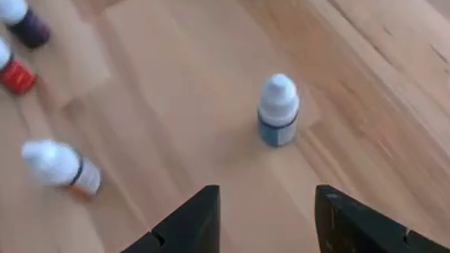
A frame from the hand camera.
According to the camera on the gripper, do we move up or down to point at the small white-capped bottle at <279, 107>?
a: up b: down
a: up
Determine if the end effector, advanced 3 inches along its pointing direction, would still be short of the small white-capped bottle at <279, 107>.
a: Yes b: No
b: No
Is the small white-capped bottle at <279, 107> left or right of the gripper, and by how much?
0.3 inches to the right.
